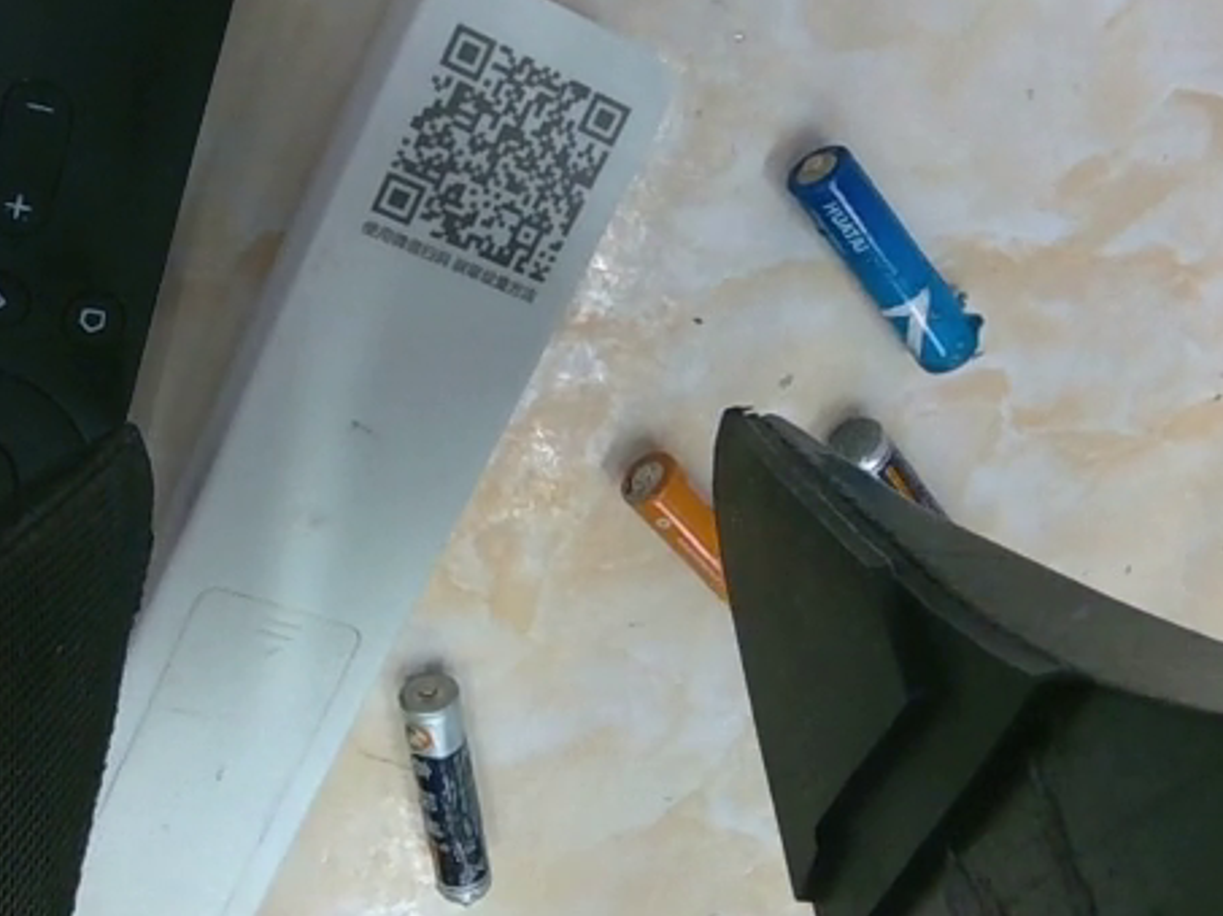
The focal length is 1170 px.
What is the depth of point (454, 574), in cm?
18.9
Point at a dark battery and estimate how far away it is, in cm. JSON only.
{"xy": [433, 693], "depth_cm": 19.3}
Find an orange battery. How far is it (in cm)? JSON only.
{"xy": [654, 485], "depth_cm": 18.4}
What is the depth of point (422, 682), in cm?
19.4
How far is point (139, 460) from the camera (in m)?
0.136
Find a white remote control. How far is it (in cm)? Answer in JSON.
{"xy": [498, 131], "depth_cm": 14.7}
